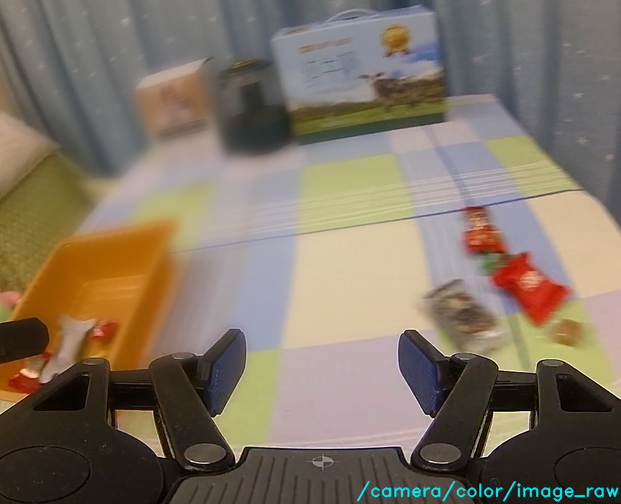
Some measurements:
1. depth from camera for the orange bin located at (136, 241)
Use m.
0.490 m
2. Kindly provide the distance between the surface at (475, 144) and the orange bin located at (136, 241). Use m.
0.524 m
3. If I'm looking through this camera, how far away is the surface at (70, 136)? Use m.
1.357 m
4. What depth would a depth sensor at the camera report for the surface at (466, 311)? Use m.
0.333 m
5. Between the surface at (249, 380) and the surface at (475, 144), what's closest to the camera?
the surface at (249, 380)
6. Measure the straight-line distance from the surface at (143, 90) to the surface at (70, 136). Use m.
0.975 m
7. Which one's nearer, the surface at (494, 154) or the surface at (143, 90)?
the surface at (494, 154)
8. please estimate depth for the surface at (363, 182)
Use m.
0.571 m
